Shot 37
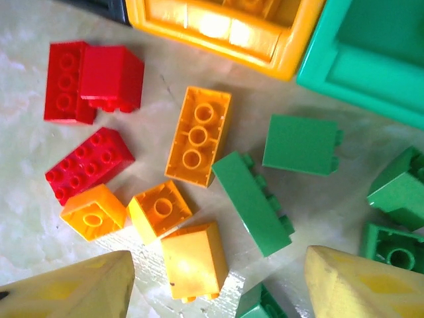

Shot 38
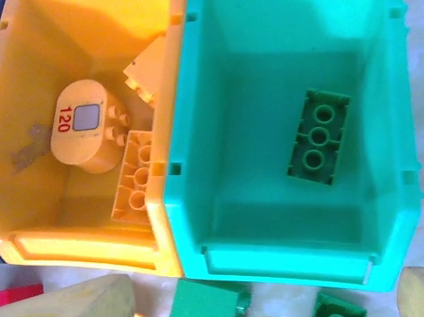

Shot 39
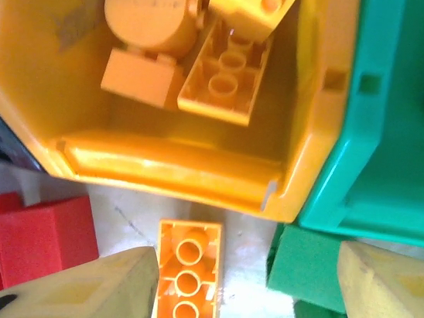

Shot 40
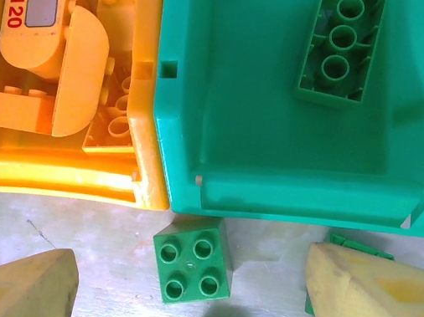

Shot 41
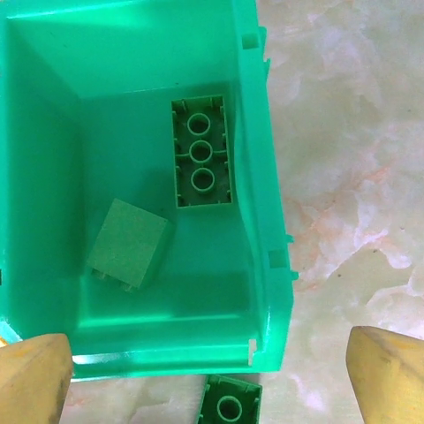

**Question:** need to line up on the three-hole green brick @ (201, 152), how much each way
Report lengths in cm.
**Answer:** 0.2 left, then 2.1 up

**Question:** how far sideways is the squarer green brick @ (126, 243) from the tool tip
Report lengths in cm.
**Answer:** 4.1 left

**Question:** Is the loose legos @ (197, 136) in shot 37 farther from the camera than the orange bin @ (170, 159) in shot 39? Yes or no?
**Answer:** yes

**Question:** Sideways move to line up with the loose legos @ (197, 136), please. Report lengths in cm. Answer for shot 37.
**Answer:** 1.3 left

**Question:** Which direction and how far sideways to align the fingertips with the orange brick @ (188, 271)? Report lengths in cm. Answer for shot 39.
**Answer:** 2.9 left

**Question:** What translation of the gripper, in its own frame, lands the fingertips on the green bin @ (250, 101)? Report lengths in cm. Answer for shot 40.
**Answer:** 3.6 right, then 1.1 up, then 11.0 forward

